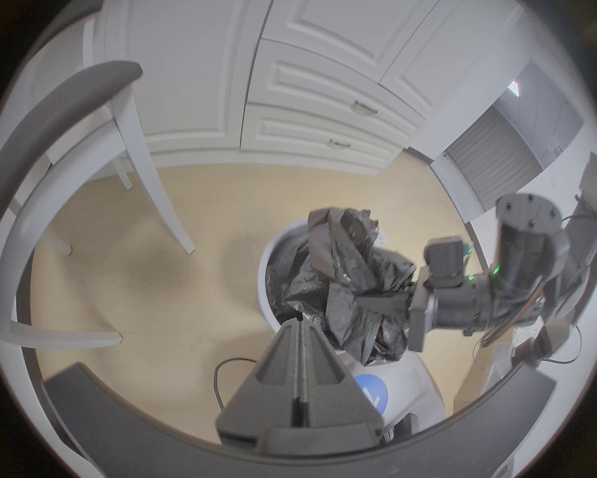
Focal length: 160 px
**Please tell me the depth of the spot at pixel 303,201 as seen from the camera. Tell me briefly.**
The distance from the camera to the spot at pixel 303,201 is 62.8cm.

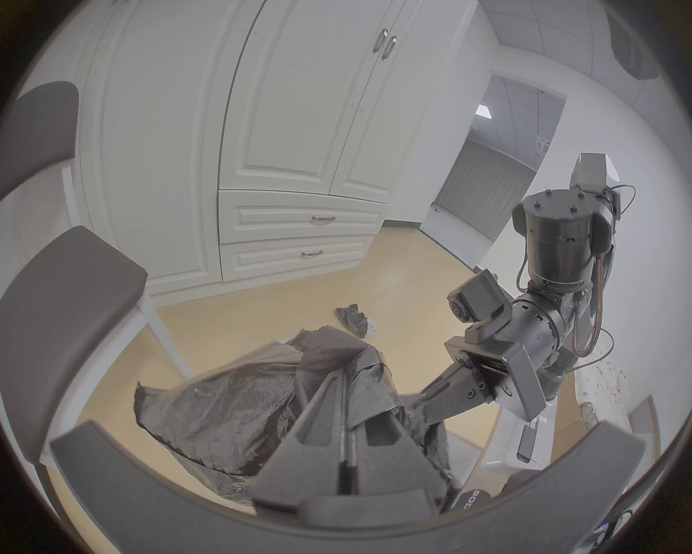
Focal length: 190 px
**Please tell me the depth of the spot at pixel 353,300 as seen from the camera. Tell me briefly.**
The distance from the camera to the spot at pixel 353,300 is 96.1cm.

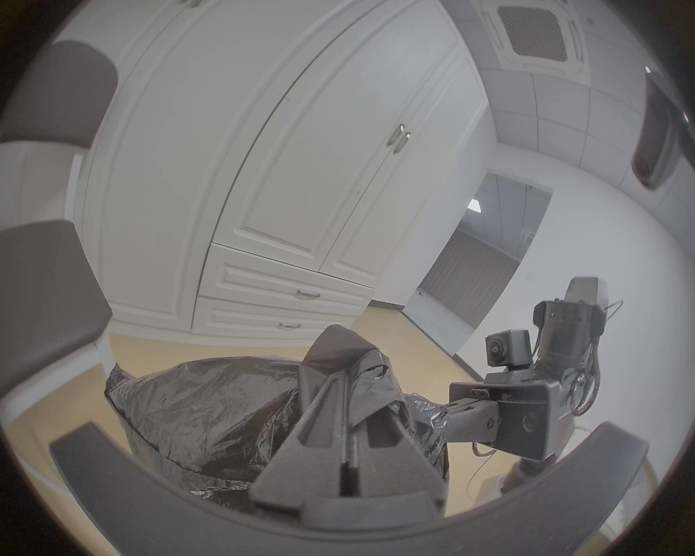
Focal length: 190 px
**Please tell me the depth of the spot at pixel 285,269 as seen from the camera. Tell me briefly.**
The distance from the camera to the spot at pixel 285,269 is 64.2cm.

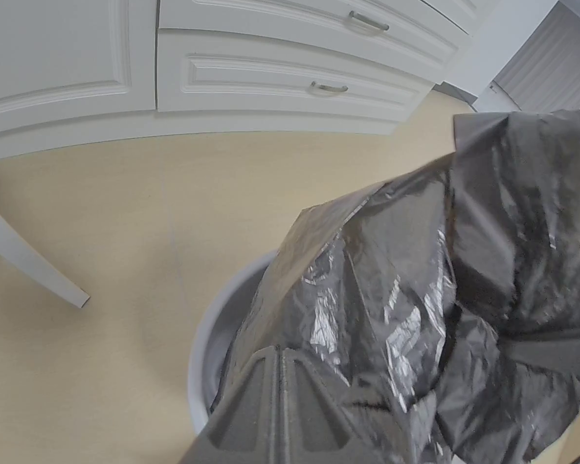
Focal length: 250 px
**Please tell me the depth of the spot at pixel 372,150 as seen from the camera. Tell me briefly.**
The distance from the camera to the spot at pixel 372,150 is 80.3cm.

